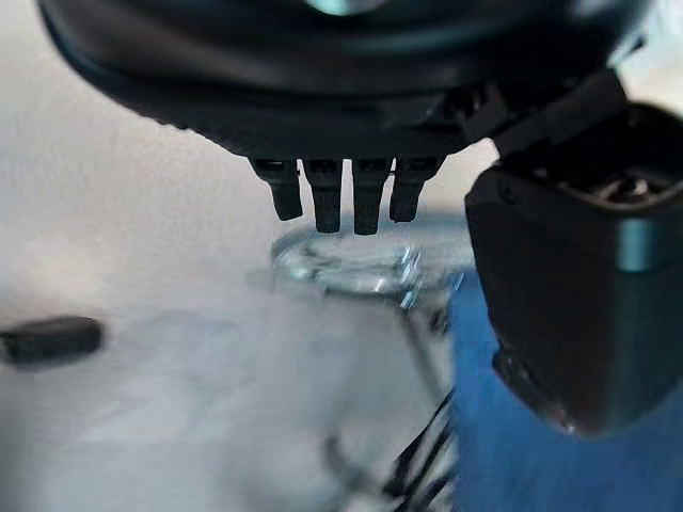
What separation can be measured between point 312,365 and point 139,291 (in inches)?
12.71

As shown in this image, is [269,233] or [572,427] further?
[269,233]

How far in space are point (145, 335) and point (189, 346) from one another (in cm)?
6.3

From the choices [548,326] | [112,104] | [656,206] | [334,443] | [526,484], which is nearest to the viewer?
[656,206]

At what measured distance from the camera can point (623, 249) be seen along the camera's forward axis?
0.046 meters

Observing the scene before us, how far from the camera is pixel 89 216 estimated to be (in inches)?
18.01

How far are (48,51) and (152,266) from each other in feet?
1.030

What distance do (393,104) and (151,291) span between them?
1.793 feet

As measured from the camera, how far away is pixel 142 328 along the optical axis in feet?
1.605

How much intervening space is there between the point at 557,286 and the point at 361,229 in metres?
0.149

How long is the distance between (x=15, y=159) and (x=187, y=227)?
213mm

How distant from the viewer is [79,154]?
1.479 feet

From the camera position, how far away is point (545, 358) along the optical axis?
0.070 metres

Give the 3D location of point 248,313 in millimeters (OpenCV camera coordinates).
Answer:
(-191, 80, 571)

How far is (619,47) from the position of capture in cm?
4.9

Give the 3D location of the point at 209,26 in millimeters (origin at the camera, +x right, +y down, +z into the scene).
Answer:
(-21, -35, 47)

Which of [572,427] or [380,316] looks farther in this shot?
[380,316]

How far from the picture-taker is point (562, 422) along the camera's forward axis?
0.245ft

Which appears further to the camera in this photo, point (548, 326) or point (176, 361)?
point (176, 361)

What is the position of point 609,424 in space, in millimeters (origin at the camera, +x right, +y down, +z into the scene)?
(49, 31, 63)

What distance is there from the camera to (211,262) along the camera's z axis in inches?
21.25

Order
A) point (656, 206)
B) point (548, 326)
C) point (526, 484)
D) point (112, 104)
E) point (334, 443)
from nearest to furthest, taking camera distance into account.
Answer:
point (656, 206) → point (548, 326) → point (526, 484) → point (112, 104) → point (334, 443)

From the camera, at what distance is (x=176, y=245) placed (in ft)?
1.683
